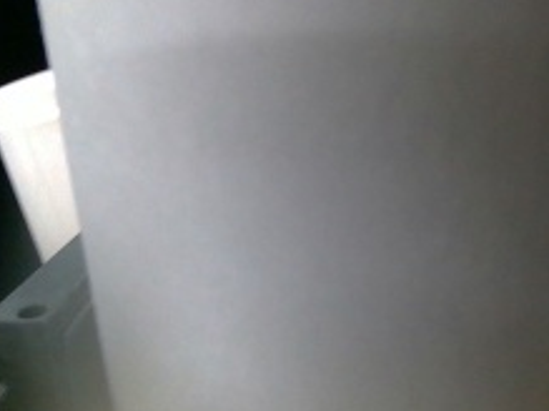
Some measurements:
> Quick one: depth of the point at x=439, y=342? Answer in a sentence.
The distance from the camera to the point at x=439, y=342 is 0.051 metres.
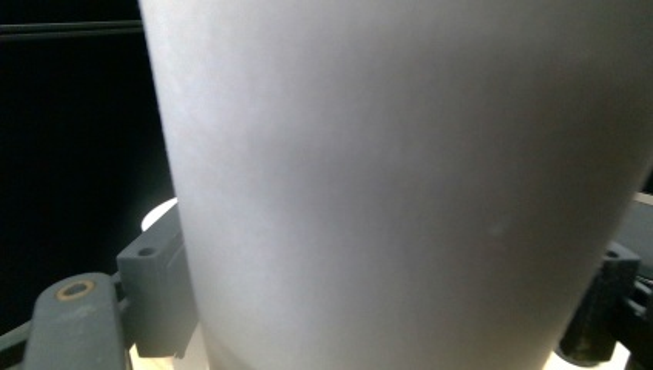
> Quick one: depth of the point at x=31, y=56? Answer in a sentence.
The distance from the camera to the point at x=31, y=56 is 0.897 metres.
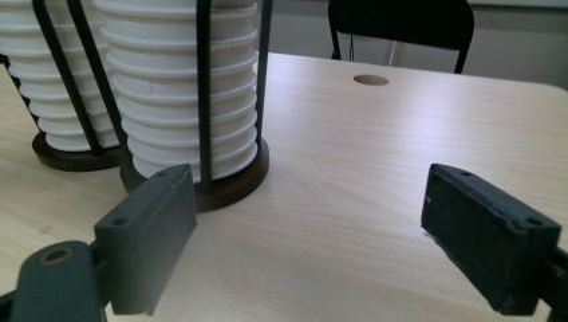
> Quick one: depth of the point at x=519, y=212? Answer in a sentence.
The distance from the camera to the point at x=519, y=212 is 0.067 metres.
